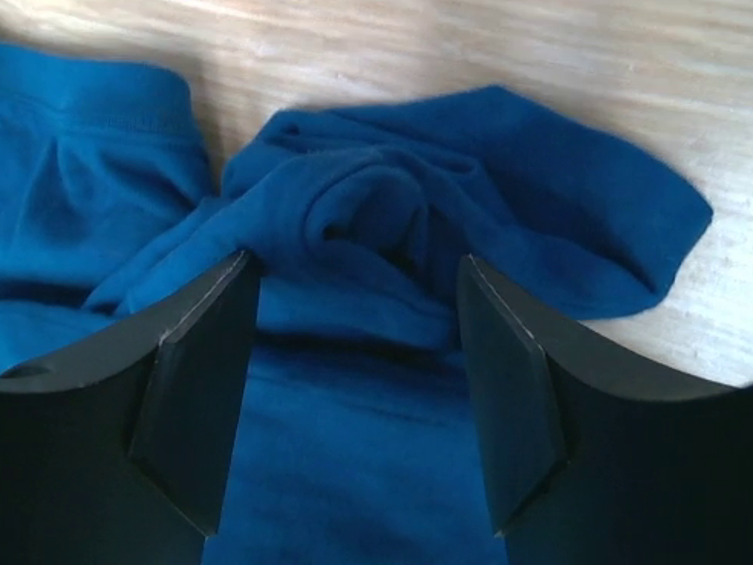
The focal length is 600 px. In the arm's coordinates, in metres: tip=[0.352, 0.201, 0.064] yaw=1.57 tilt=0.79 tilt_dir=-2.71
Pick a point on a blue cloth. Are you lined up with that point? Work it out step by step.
Blue cloth: at (45, 201)
Where the gripper would land if lowered straight down: (353, 269)
Gap right in the image ≈ -0.133 m
Gap up in the image ≈ 0.004 m
Image right, in the arm's axes = (cos(yaw), sin(yaw)) = (cos(1.57), sin(1.57)) = (0.001, 1.000)
Image up, in the arm's axes = (-sin(yaw), cos(yaw)) = (-1.000, 0.001)
Move = gap right × image right + gap up × image up = -0.133 × (0.001, 1.000) + 0.004 × (-1.000, 0.001) = (-0.004, -0.133) m
Goal = tip + move = (0.352, 0.201) + (-0.004, -0.133) = (0.348, 0.068) m
Length of the move = √((-0.004)² + (-0.133)²) = 0.133 m
Lined up (within 0.02 m)? 0.133 ≥ 0.02, so no
